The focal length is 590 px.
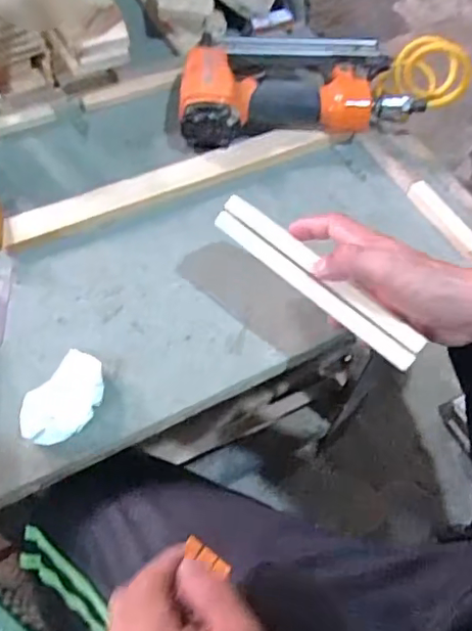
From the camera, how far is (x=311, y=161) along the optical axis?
2.097 ft

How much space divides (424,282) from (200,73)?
336mm

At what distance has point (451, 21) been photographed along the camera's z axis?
1.632 meters

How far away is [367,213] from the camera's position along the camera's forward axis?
610 mm

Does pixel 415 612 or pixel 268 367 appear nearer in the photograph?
pixel 415 612

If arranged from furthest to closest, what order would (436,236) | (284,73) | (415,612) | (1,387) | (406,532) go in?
(406,532), (284,73), (436,236), (1,387), (415,612)

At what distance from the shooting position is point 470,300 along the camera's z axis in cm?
40.4

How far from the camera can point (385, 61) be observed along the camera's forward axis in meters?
0.681

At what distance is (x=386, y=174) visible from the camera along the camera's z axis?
0.635 metres

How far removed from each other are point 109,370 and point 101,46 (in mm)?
345

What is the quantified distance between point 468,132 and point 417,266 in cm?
113.1

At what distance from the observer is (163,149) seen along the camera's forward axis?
25.08 inches

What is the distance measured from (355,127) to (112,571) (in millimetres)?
497

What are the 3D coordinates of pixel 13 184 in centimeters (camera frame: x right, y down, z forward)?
(-22.1, -13.0, 59.6)

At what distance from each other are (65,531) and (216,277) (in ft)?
0.831

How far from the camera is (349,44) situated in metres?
0.688

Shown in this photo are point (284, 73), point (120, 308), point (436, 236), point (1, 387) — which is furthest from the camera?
point (284, 73)

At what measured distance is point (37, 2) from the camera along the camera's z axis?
60.6 centimetres

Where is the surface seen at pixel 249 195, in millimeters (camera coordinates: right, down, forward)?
(14, -122, 614)

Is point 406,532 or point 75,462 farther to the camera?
point 406,532

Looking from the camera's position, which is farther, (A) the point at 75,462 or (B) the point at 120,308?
(B) the point at 120,308

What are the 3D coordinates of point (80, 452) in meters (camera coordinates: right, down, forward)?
(-0.122, 0.107, 0.462)

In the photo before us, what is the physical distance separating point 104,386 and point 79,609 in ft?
0.564
